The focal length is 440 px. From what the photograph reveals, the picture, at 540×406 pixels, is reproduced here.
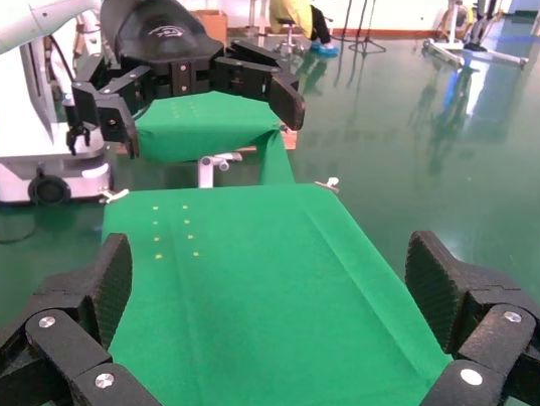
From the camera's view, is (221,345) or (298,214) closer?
(221,345)

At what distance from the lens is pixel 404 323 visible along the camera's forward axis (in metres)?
0.763

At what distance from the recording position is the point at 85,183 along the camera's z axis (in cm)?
204.7

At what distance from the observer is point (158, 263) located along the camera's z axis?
2.789 ft

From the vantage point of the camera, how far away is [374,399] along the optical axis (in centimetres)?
63.1

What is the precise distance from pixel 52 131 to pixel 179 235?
1294 mm

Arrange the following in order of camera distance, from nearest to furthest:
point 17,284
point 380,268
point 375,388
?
point 375,388
point 380,268
point 17,284

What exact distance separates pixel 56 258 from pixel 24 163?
47.6 cm

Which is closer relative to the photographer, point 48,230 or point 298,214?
point 298,214

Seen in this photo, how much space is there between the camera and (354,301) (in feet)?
2.627

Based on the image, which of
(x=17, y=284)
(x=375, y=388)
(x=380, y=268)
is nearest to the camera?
(x=375, y=388)

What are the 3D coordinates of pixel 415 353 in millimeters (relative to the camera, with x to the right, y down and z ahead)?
(233, 241, 710)

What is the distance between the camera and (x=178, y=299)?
771mm

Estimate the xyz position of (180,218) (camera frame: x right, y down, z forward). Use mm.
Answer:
(-207, 35, 998)

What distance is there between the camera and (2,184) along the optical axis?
75.57 inches

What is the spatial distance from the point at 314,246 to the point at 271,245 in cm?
9.2

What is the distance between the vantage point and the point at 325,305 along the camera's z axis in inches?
31.05

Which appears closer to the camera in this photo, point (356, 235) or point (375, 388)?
point (375, 388)

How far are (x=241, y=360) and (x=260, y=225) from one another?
0.382 meters

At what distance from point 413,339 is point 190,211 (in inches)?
22.03

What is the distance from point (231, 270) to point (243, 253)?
0.202ft

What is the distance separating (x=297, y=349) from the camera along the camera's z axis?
699 millimetres

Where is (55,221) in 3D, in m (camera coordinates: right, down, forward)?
(-0.996, 0.084, 1.971)
